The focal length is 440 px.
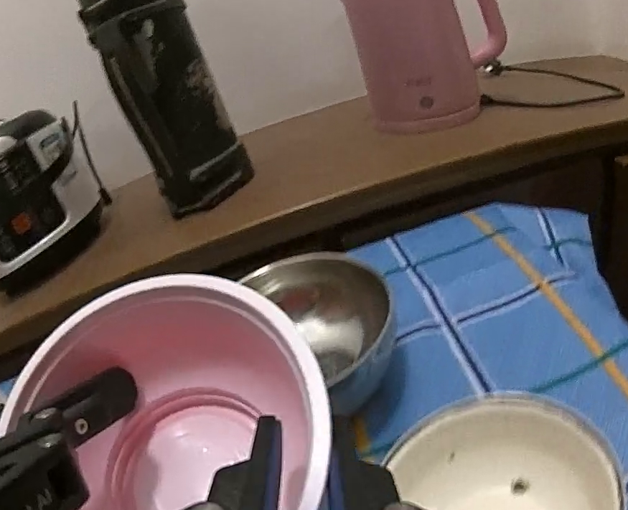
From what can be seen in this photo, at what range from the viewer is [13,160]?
430 mm

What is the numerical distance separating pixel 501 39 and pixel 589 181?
8.01 inches

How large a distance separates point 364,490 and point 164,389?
0.10m

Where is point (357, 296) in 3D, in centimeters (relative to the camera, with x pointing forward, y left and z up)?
(27.3, -2.7, -2.6)

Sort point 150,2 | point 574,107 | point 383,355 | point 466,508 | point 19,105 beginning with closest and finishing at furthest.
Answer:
point 466,508
point 383,355
point 150,2
point 574,107
point 19,105

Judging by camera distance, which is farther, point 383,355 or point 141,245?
point 141,245

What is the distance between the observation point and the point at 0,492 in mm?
58

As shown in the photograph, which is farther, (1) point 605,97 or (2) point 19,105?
(2) point 19,105

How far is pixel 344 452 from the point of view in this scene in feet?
0.32

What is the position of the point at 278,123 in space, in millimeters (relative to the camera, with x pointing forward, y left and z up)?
(750, 60, 232)

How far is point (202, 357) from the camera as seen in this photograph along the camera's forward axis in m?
0.16

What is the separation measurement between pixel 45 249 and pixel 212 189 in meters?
0.22

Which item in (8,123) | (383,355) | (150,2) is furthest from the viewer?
(8,123)

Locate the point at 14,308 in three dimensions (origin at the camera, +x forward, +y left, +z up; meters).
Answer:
(0.457, 0.374, -0.055)

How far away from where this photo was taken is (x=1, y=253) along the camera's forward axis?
17.56 inches

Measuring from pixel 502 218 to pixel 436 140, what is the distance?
0.13 metres

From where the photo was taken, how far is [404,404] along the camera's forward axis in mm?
249

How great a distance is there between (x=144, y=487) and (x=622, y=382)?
0.853 ft

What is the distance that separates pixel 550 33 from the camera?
2.386 ft

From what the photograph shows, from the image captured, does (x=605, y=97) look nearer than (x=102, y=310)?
No

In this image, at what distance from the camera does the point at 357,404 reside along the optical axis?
22.7cm

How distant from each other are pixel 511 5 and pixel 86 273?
859 mm

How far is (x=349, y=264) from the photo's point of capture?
0.920 feet
